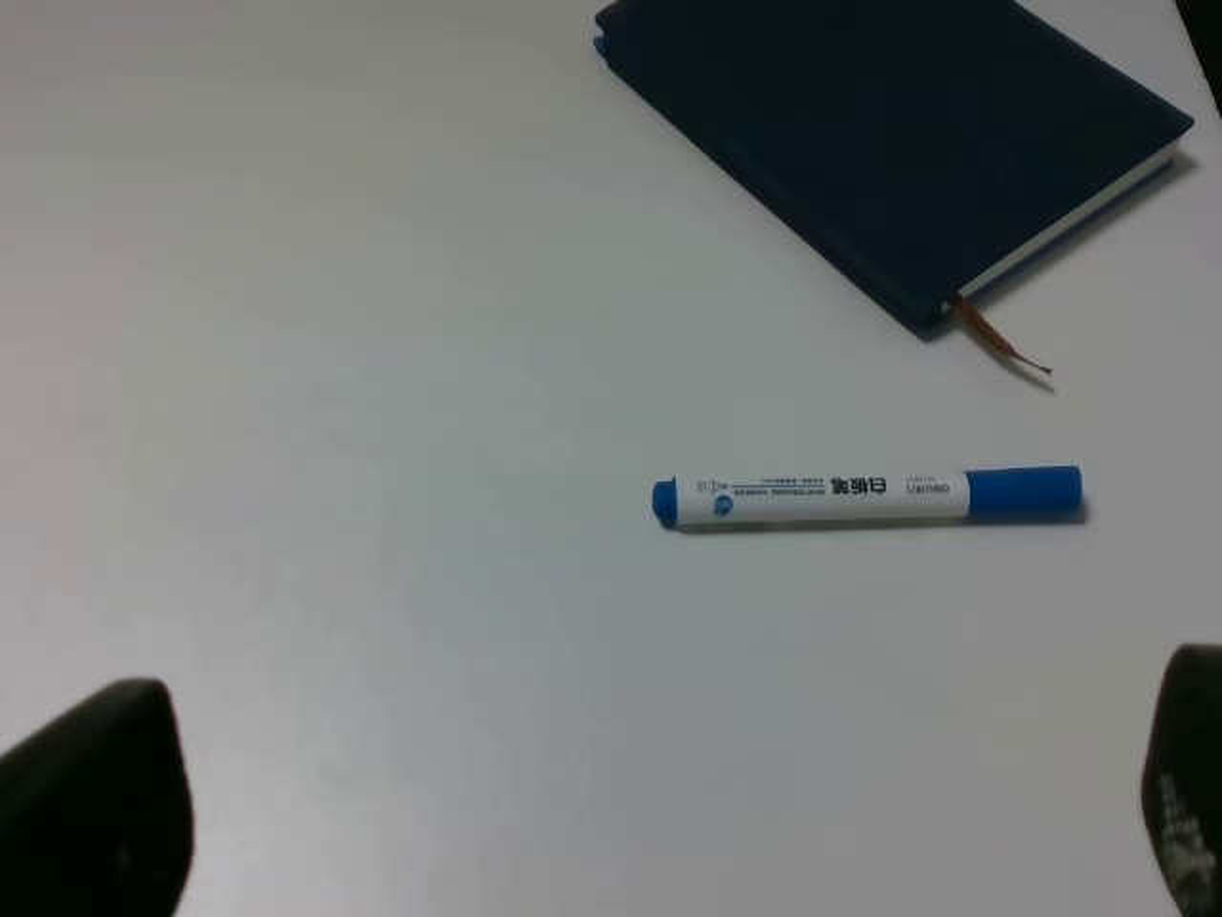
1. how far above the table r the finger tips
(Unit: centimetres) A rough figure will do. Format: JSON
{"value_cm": 22}
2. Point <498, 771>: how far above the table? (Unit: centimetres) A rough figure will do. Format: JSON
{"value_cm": 0}
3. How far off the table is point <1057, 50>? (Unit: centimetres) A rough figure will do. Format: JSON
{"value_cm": 2}
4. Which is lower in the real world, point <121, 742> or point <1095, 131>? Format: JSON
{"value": "point <1095, 131>"}
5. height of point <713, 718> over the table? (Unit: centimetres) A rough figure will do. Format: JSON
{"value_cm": 0}
